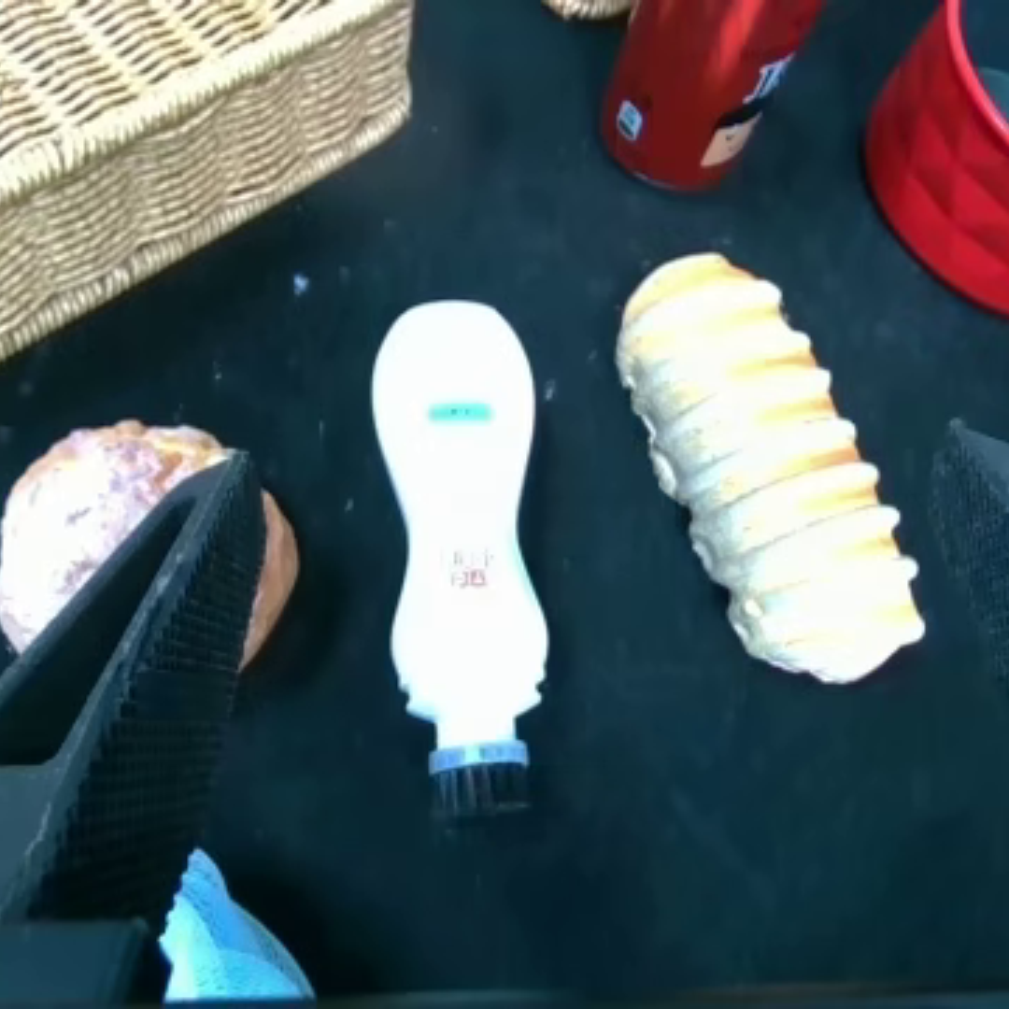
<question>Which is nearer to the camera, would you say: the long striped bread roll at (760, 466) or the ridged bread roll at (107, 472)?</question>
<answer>the ridged bread roll</answer>
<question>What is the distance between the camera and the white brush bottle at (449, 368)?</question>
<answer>26.6 centimeters</answer>
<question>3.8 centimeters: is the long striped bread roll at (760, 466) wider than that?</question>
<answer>yes</answer>
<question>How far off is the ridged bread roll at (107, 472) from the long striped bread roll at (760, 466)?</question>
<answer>18.1 centimeters</answer>
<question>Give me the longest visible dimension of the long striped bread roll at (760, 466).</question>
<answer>14.4 centimeters</answer>
